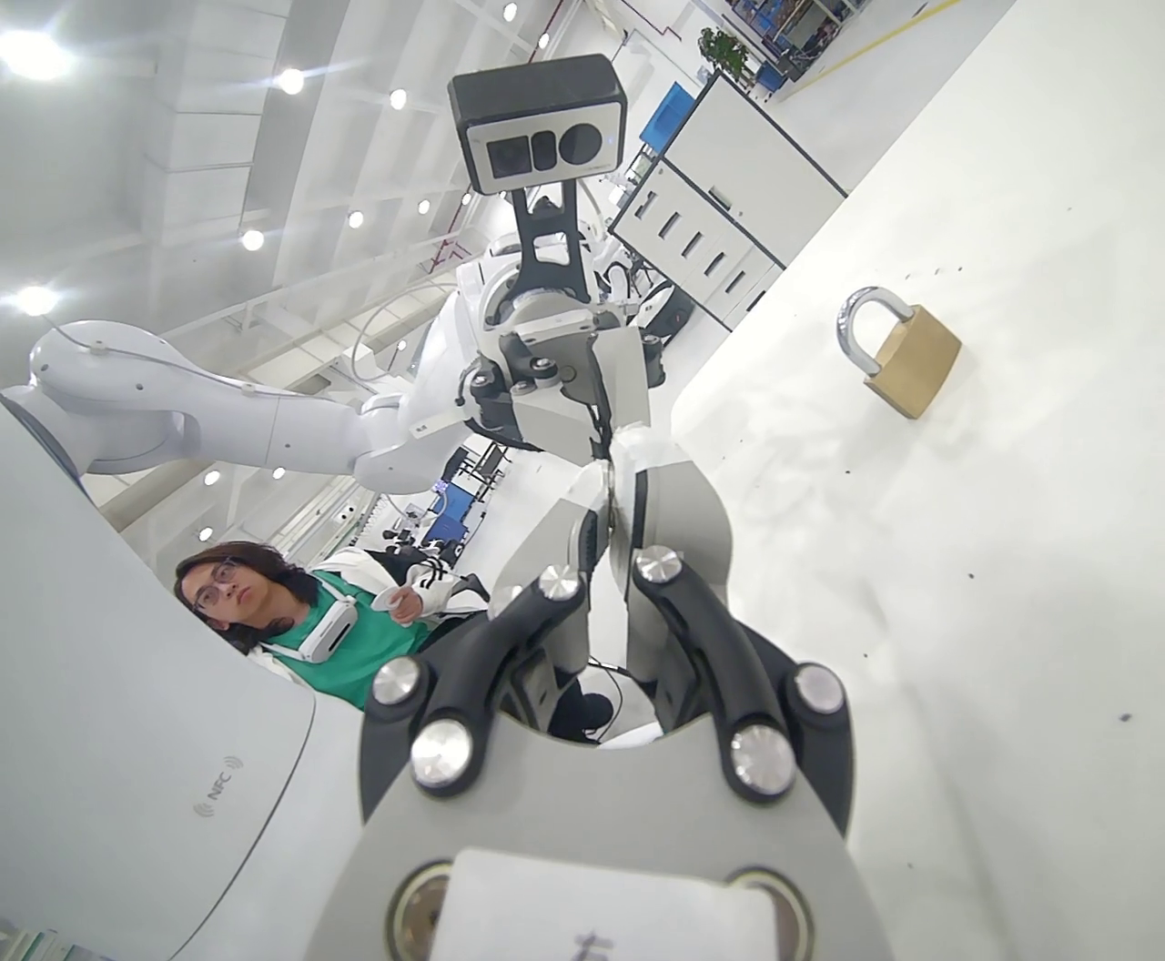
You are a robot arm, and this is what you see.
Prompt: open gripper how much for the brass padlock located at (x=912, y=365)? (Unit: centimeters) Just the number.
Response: 4.3

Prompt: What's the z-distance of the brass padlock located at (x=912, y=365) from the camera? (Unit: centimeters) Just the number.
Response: 20.2

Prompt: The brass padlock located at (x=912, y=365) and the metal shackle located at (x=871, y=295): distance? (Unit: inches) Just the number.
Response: 1.5

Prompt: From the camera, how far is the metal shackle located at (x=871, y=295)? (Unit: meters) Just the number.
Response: 0.203

